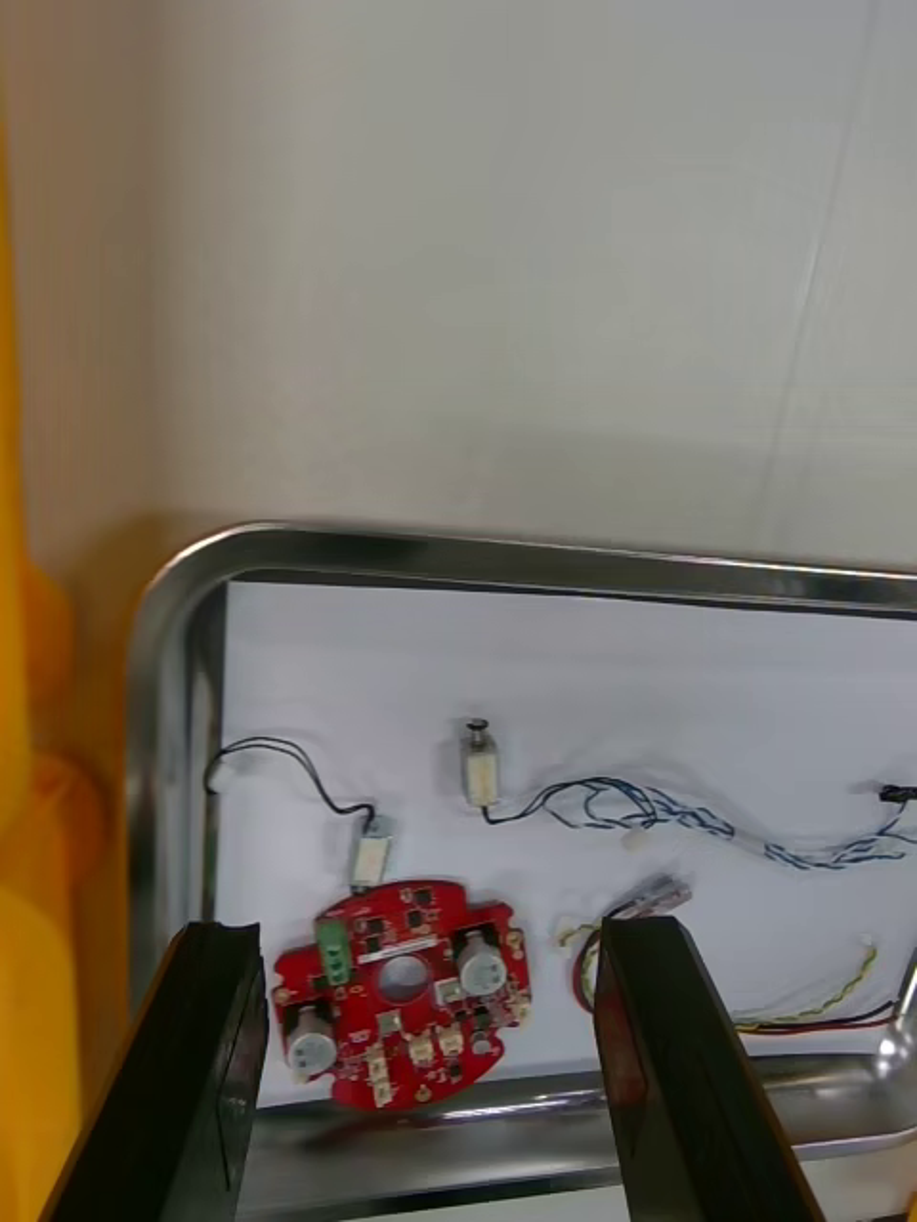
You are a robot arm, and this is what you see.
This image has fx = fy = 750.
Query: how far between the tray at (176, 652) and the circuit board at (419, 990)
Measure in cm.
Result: Close to 15.9 cm.
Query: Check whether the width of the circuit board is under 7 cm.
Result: no
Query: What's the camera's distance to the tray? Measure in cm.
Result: It's roughly 20.0 cm from the lens.
